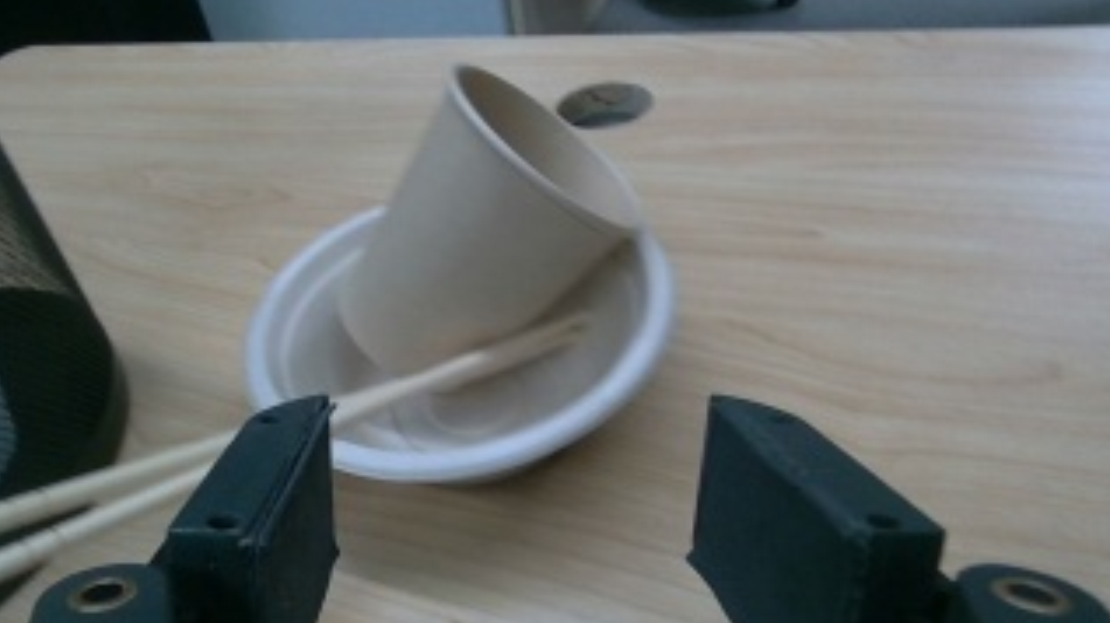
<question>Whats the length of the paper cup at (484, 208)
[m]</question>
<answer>Approx. 0.087 m.</answer>
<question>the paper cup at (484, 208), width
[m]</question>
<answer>Approx. 0.060 m.</answer>
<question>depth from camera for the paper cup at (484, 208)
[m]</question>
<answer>Approx. 0.214 m.</answer>
